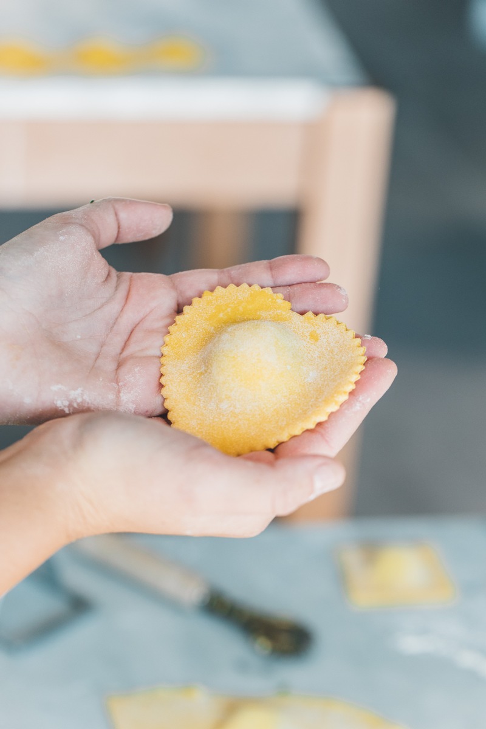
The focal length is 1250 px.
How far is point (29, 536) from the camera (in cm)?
54.7
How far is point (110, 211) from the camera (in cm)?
63.4
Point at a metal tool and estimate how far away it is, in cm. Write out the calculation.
Position in the image: (193, 593)
Endpoints: (81, 540), (307, 648)
Span in the image = √((307 − 81)² + (648 − 540)²) = 250 px
True span ≈ 15.1 cm
Depth = focal length × true span ÷ span in the image = 1250 × 15.1 ÷ 250 = 75.5 cm
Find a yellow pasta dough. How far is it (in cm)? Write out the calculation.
Position in the image: (255, 368)
Endpoints: (161, 374), (364, 361)
Span in the image = √((364 − 161)² + (374 − 361)²) = 203 px
True span ≈ 10.1 cm
Depth = focal length × true span ÷ span in the image = 1250 × 10.1 ÷ 203 = 62.2 cm
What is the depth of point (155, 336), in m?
0.646
